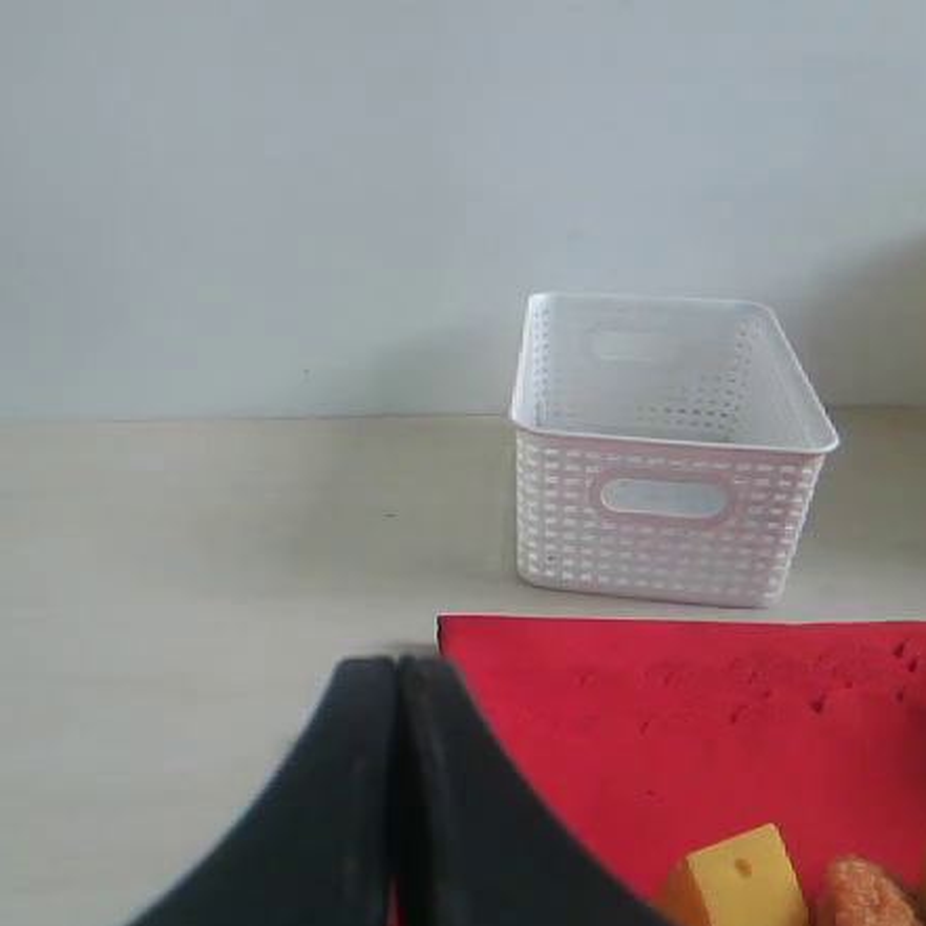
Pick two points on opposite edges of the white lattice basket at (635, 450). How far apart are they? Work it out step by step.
Actual size: about 13.5 cm
Edges: (517, 432), (822, 463)
Size in the image = sqrt((822 - 517)^2 + (463 - 432)^2) = 307 px
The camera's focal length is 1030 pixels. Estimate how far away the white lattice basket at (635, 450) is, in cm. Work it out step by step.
Distance from the camera = focal length * actual size / size in the image = 1030 * 13.5 / 307 = 45.3 cm
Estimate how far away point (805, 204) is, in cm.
65.1
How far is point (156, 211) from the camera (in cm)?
64.9
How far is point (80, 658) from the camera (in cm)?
47.6
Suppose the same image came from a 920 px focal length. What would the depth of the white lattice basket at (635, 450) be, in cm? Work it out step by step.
Distance from the camera = focal length * actual size / size in the image = 920 * 13.5 / 307 = 40.5 cm
